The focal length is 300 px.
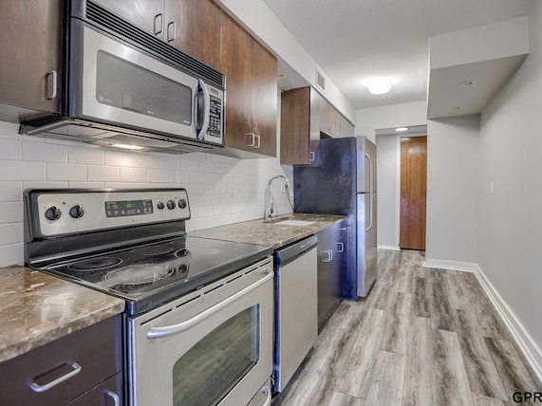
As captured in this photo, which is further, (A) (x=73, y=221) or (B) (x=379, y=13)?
(B) (x=379, y=13)

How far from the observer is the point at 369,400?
1598mm

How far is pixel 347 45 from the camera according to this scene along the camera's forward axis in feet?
8.92

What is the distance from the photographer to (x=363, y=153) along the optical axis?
2.96 metres

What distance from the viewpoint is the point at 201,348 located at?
3.40ft

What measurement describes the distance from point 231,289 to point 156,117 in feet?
2.42

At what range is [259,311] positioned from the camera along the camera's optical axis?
4.44 feet

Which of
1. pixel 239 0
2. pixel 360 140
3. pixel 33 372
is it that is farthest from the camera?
pixel 360 140

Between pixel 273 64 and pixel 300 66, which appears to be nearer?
pixel 273 64

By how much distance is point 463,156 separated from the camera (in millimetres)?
4033

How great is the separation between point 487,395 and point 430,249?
2953 millimetres

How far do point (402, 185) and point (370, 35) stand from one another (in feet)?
11.7

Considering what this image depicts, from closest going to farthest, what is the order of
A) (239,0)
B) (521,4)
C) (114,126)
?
(114,126)
(239,0)
(521,4)

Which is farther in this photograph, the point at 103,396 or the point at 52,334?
the point at 103,396

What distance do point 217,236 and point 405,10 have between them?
213 cm

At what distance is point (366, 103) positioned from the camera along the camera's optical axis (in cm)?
453

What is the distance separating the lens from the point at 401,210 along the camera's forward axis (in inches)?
218

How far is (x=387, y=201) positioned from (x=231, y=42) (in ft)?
15.4

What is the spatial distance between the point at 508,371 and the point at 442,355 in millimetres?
354

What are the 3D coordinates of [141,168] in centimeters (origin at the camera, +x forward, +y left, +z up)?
(155, 67, 18)

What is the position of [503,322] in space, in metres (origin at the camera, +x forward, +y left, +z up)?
(2.50, -1.97, -1.02)

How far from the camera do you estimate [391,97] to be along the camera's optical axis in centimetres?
418

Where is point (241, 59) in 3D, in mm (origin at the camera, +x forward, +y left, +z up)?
(1803, 178, 872)
